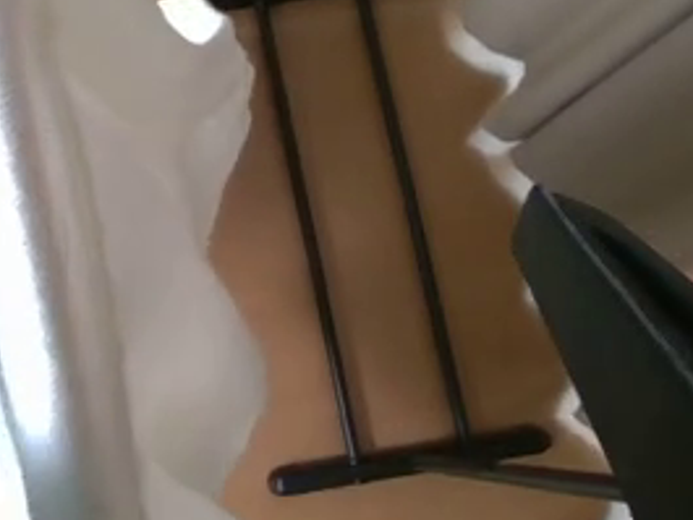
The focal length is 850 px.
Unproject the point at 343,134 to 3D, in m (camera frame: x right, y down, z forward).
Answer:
(-0.012, -0.198, 1.365)

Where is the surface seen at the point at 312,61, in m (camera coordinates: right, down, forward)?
(-0.061, -0.323, 1.395)

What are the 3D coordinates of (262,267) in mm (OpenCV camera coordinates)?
(-134, 11, 1320)

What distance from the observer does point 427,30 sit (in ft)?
4.79

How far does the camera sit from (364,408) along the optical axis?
4.366 ft

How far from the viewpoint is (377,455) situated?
1307mm

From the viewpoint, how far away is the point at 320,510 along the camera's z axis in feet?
4.14

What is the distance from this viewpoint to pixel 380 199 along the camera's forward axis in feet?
4.46

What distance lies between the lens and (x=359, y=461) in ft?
4.26

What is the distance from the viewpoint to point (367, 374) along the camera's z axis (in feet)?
4.35

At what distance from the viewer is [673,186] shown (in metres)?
1.14

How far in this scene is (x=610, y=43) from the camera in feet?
3.76
